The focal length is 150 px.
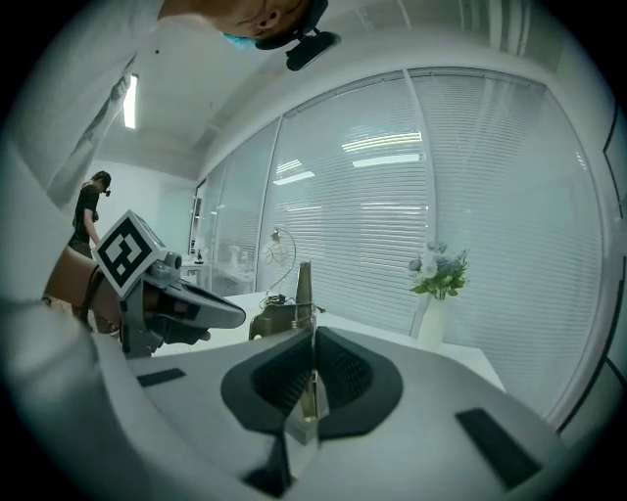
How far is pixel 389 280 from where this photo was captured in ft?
1.927

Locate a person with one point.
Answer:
(91, 208)

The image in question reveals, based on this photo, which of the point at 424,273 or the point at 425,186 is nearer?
the point at 424,273

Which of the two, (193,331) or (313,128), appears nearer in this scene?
(193,331)

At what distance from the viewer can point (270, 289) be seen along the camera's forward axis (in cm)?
100.1

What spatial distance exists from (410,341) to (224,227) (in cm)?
200.0

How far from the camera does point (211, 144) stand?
104.05 inches

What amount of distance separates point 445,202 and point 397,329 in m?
0.569

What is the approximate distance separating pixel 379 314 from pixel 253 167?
1.662 m

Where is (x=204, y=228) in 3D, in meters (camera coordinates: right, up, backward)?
(-1.944, 0.405, -2.222)

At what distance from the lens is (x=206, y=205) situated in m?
2.316

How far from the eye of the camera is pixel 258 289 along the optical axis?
1.117m

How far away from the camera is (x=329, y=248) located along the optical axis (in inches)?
30.53

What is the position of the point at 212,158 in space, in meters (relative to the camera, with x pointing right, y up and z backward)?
(-2.067, 1.882, -2.313)

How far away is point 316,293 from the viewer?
31.25 inches

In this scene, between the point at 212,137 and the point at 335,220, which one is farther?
the point at 212,137

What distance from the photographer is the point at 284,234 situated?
0.981 metres

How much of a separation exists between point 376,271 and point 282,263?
1.388ft
